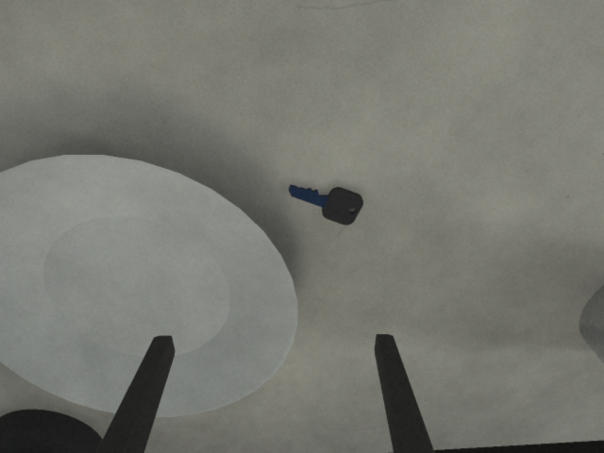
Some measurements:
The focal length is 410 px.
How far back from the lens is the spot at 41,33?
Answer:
about 7.1 inches
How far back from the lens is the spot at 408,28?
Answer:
about 7.2 inches
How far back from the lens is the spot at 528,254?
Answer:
about 9.7 inches
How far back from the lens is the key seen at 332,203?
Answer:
about 8.8 inches
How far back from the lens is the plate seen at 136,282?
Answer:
about 9.8 inches
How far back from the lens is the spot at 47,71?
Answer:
about 7.5 inches
